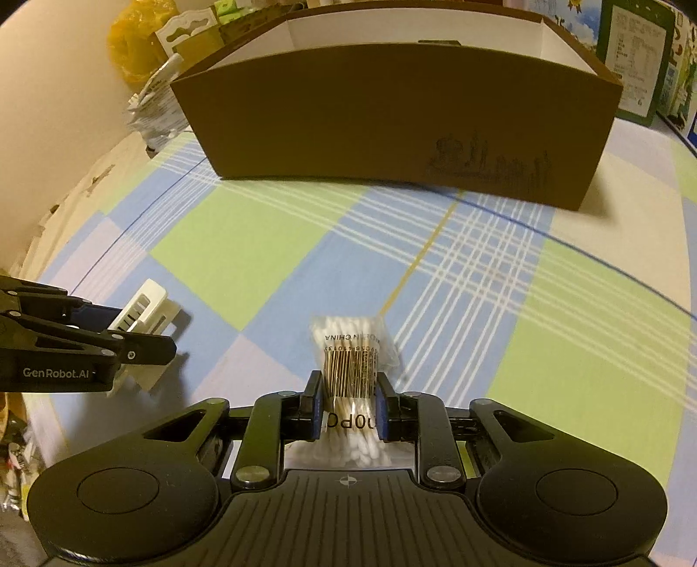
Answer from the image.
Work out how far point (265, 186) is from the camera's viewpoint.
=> 28.4 cm
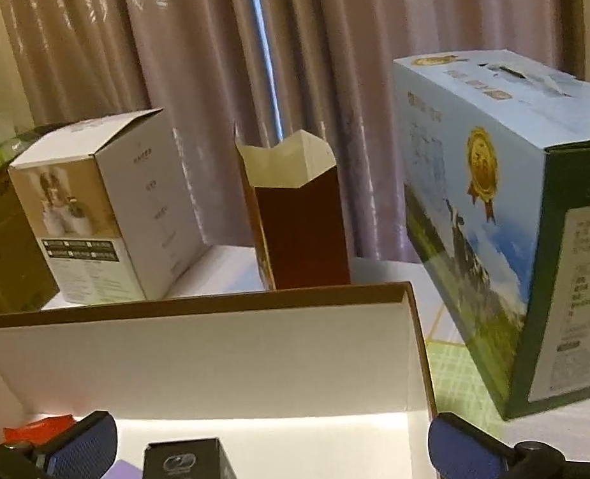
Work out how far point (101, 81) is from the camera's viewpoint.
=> 151.6 cm
